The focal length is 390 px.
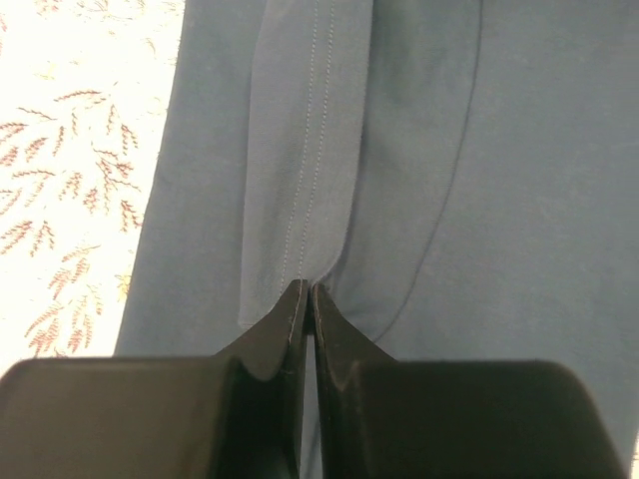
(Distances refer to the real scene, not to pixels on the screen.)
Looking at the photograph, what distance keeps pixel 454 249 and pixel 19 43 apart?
0.259 metres

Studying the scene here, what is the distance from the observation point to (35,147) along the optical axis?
8.29 inches

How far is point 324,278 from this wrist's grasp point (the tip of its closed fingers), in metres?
0.020

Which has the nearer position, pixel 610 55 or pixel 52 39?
pixel 610 55

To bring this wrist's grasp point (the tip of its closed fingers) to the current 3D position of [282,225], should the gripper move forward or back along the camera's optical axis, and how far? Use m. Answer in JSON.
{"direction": "forward", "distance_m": 0.024}

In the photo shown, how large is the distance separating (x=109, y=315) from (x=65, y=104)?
11.7 centimetres

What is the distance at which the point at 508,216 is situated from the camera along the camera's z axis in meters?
0.180

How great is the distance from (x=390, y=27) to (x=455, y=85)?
4.2 centimetres

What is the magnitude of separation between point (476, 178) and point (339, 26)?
9.4 cm

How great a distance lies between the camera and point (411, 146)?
186 millimetres

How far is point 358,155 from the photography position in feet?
0.567

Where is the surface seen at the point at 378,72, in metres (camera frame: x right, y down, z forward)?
(0.032, -0.082, 0.188)

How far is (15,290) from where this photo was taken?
0.206 meters

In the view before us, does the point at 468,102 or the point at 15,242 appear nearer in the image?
the point at 468,102

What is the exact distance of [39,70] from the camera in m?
0.214

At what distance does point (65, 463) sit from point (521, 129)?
8.10 inches

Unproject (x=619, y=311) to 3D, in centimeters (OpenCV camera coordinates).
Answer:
(13.6, 3.0, 17.1)

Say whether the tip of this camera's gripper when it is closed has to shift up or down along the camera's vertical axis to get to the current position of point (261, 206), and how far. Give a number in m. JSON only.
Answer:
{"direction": "up", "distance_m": 0.035}

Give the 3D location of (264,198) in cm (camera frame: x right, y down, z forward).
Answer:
(-2.1, -2.0, 17.7)

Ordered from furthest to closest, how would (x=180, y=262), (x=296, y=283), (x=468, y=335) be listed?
(x=180, y=262) > (x=468, y=335) > (x=296, y=283)

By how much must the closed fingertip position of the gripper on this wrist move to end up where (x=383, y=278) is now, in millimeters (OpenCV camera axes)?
(34, -2, 29)

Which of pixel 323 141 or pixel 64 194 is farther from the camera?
pixel 64 194

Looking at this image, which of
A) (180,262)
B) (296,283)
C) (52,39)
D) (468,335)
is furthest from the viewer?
(52,39)

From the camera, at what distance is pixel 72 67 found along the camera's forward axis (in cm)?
21.2

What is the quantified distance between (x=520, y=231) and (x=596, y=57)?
90mm

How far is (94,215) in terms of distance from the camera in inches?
8.02

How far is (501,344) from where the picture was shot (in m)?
0.170
